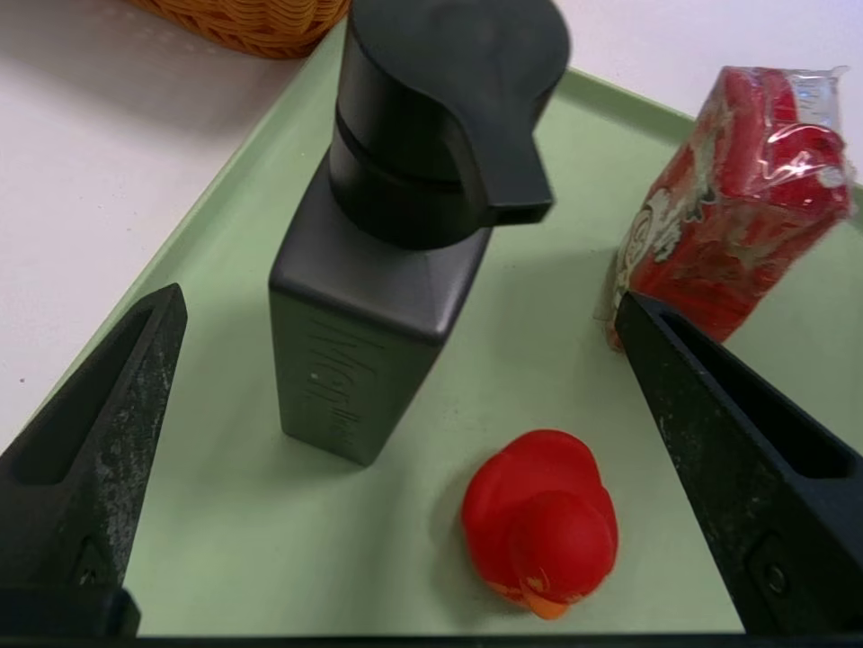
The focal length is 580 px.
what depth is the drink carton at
13.6 centimetres
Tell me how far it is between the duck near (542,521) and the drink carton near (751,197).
9.3 centimetres
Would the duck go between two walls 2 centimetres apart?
no
